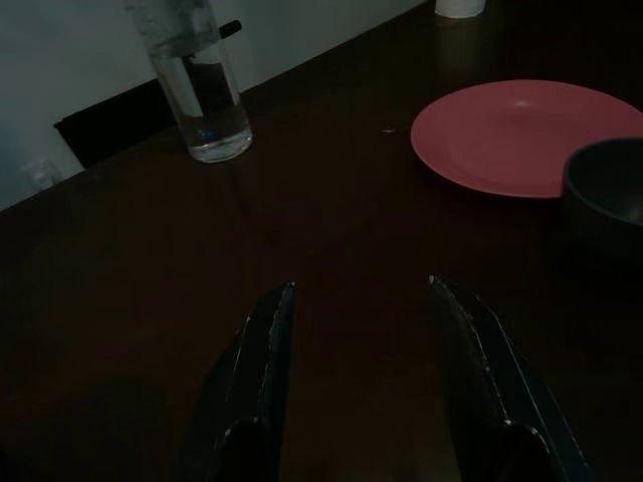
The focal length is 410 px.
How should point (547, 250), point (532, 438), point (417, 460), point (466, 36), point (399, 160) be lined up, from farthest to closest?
point (466, 36) → point (399, 160) → point (547, 250) → point (417, 460) → point (532, 438)

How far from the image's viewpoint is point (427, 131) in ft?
1.34

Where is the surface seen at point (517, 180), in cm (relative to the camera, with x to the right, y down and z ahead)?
(16.1, -5.1, 34.2)

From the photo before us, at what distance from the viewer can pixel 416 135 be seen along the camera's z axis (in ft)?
1.31

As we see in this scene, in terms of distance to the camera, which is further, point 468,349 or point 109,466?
point 109,466

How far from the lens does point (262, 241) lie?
34.0 cm

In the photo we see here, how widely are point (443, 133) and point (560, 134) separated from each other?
0.338 feet

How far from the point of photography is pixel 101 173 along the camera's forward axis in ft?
1.55

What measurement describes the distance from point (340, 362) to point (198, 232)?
0.611 feet

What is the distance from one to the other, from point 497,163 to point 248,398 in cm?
34.9

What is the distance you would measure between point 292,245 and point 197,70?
0.641ft

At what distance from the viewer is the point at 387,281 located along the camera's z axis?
0.935ft

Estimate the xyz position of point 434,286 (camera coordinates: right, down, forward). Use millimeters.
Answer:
(29, 12, 109)

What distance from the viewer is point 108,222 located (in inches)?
15.66

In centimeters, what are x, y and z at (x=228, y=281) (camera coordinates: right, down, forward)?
(-7.4, 3.1, 31.4)

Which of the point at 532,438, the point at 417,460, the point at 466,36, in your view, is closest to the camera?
the point at 532,438

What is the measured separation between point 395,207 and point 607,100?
233 mm

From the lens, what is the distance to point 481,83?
47.3 cm

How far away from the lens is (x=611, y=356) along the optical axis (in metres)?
0.22

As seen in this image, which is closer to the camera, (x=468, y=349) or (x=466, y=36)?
(x=468, y=349)

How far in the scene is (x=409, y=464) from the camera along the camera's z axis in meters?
0.20

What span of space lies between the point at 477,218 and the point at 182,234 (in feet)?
0.82

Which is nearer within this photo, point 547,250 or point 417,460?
point 417,460
